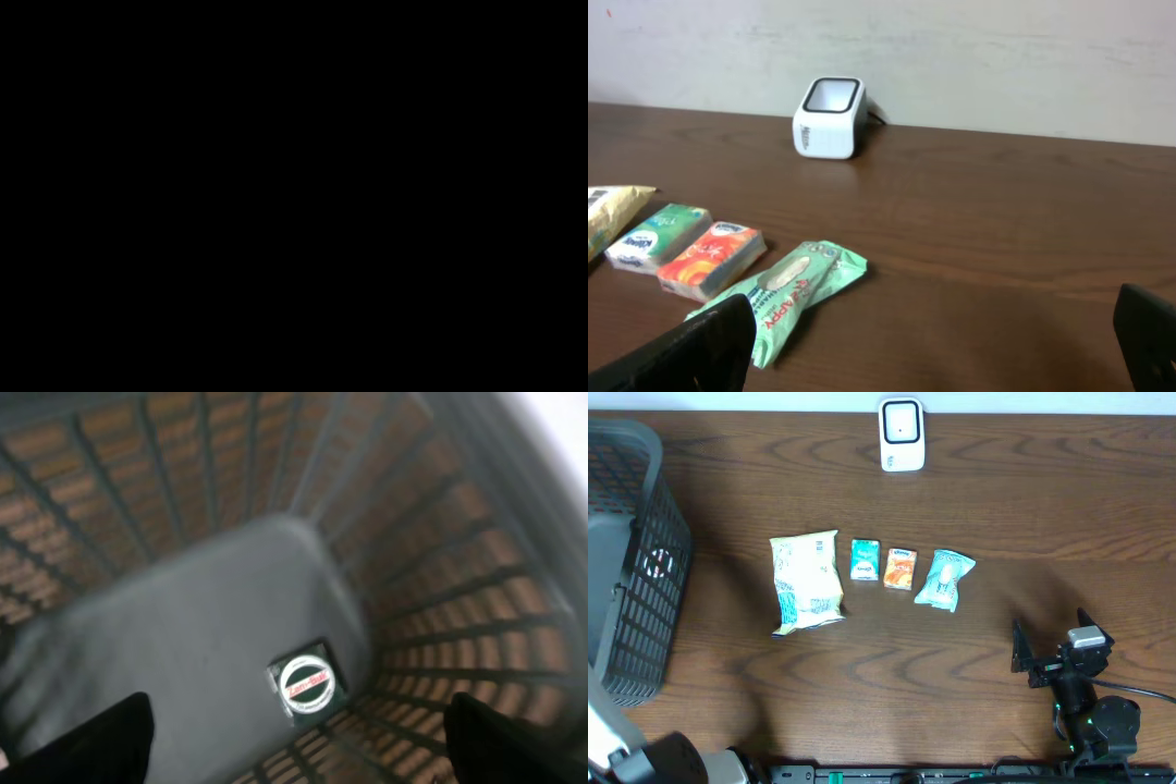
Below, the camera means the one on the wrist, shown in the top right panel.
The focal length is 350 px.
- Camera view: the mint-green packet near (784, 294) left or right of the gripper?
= left
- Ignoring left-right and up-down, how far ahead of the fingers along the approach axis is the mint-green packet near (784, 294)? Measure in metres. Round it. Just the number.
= 0.13
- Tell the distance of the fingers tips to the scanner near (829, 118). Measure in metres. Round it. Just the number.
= 0.43
